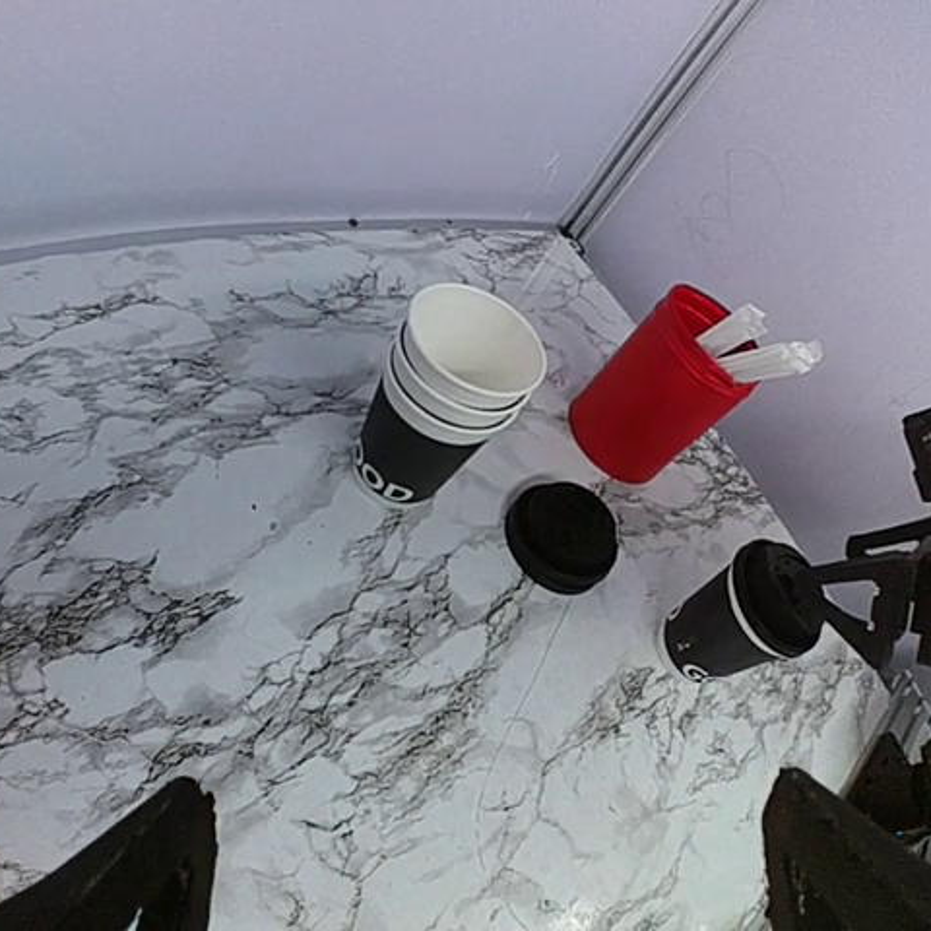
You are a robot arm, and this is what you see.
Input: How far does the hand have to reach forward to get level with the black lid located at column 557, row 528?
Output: 356 mm
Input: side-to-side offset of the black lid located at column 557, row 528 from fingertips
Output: right 54 mm
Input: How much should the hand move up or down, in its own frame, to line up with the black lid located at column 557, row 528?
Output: down 145 mm
